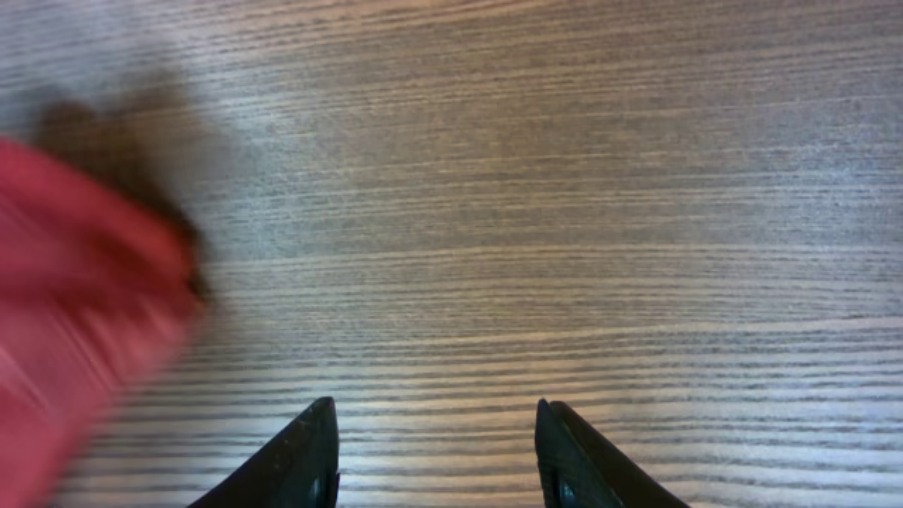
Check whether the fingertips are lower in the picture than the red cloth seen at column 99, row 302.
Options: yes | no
yes

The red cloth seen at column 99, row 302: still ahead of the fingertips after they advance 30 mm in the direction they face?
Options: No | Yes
Yes

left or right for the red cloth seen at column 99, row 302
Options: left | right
left

